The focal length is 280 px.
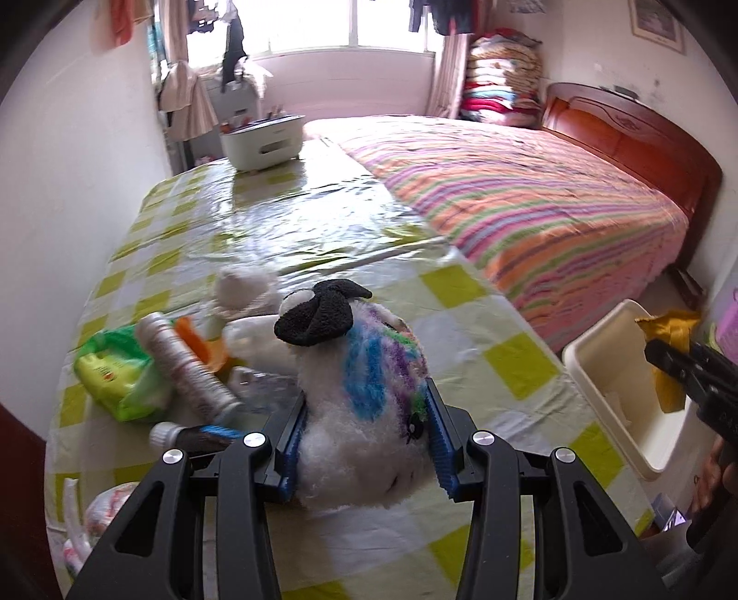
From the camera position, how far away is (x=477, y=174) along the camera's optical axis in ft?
1.72

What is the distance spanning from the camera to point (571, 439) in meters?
0.16

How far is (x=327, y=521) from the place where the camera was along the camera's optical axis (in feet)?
0.45

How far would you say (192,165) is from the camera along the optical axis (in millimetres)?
1508

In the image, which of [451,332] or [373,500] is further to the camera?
[451,332]

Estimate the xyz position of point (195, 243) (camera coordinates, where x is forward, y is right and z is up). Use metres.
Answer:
(0.366, -0.266, 0.108)

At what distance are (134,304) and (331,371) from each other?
33.9cm

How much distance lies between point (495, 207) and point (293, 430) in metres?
0.46

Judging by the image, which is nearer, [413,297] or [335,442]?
[335,442]

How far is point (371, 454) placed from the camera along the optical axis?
83mm

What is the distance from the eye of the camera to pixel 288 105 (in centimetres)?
192.3

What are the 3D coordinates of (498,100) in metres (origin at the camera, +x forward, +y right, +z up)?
(1.745, 1.125, 1.841)

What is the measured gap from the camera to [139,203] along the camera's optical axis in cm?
77.5

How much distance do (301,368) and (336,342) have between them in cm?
1.6

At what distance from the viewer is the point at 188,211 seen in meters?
0.46

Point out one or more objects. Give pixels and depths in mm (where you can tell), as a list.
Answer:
- green wipes pack (115, 378)
- striped bed (530, 203): 437 mm
- wrapper (671, 393)
- white organiser box (262, 140): 526 mm
- silver tube (184, 364): 165 mm
- white plush toy (360, 396): 89 mm

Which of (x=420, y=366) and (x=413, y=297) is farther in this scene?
(x=413, y=297)
